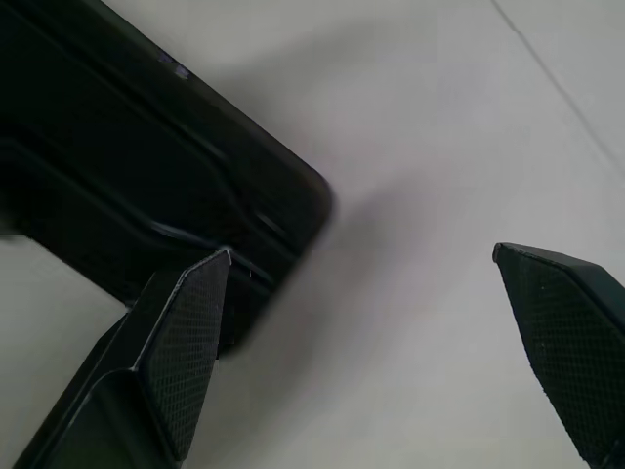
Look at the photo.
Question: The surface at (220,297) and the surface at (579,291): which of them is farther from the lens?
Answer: The surface at (220,297) is the farther one.

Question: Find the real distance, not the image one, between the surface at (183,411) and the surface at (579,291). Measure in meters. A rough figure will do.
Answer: About 0.07m.

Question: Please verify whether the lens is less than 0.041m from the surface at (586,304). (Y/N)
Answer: N

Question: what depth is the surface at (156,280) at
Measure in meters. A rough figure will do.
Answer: The camera is 0.07m from the surface at (156,280).

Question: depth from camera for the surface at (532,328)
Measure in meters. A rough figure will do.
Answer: 0.08m or so.

